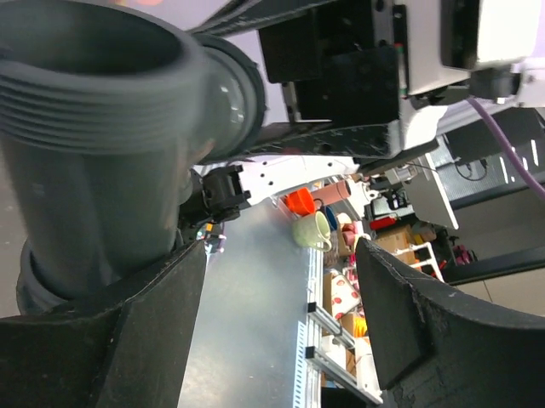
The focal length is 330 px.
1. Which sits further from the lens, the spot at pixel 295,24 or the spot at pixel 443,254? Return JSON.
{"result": "spot at pixel 443,254"}
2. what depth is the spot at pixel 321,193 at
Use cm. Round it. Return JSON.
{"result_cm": 117}
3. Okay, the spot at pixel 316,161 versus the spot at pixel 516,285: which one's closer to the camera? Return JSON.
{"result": "spot at pixel 316,161"}
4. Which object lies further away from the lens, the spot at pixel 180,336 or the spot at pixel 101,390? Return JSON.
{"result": "spot at pixel 180,336"}
